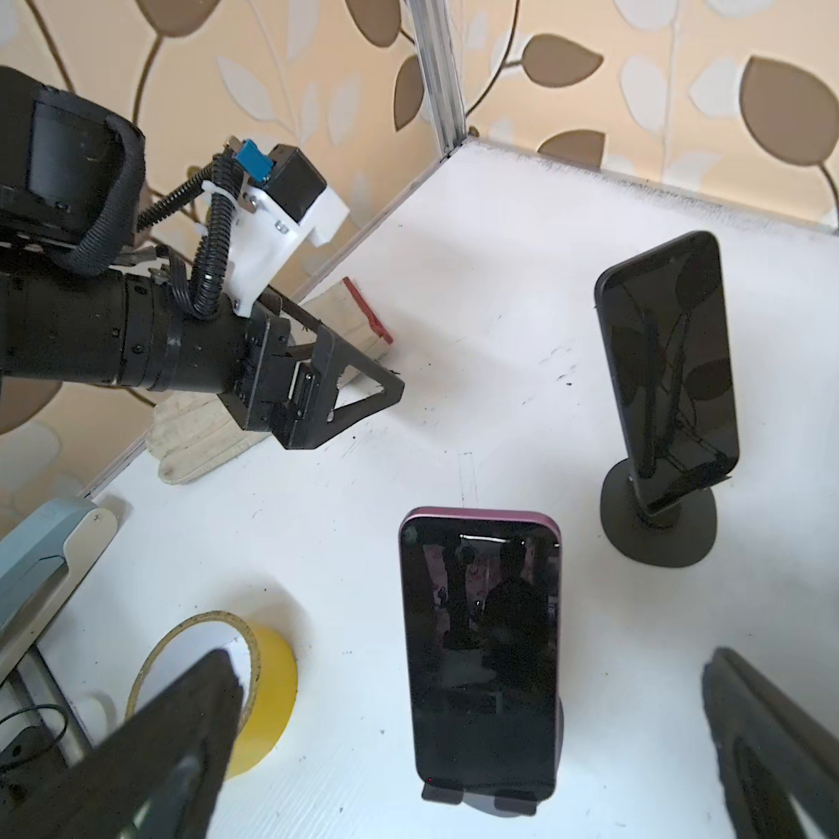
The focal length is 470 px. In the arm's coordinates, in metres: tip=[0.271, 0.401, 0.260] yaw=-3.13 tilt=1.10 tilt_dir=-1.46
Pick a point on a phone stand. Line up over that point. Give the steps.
Phone stand: pixel (499, 805)
Where the gripper would land: (526, 737)
Offset right in the image: about -0.017 m
Offset up in the image: about -0.025 m
Image right, in the arm's axes = (cos(yaw), sin(yaw)) = (cos(-3.13), sin(-3.13)) = (-1.000, -0.012)
Image up, in the arm's axes = (-sin(yaw), cos(yaw)) = (0.012, -1.000)
Move = offset right * image right + offset up * image up = -0.017 * (-1.000, -0.012) + (-0.025) * (0.012, -1.000) = (0.017, 0.025) m
Target = tip + move = (0.271, 0.401) + (0.017, 0.025) = (0.288, 0.426) m
Distance to move = sqrt(0.017^2 + 0.025^2) = 0.030 m
Lined up to begin with (within 0.02 m)? 0.030 >= 0.02, so no
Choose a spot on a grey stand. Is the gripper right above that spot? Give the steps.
Grey stand: pixel (672, 543)
Where the gripper would land: (526, 737)
Offset right in the image: about 0.105 m
Offset up in the image: about 0.114 m
Image right, in the arm's axes = (cos(yaw), sin(yaw)) = (cos(-3.13), sin(-3.13)) = (-1.000, -0.012)
Image up, in the arm's axes = (-sin(yaw), cos(yaw)) = (0.012, -1.000)
Move = offset right * image right + offset up * image up = 0.105 * (-1.000, -0.012) + 0.114 * (0.012, -1.000) = (-0.104, -0.115) m
Target = tip + move = (0.271, 0.401) + (-0.104, -0.115) = (0.167, 0.286) m
Distance to move = sqrt((-0.104)^2 + (-0.115)^2) = 0.155 m
Lined up (within 0.02 m)? 0.155 >= 0.02, so no
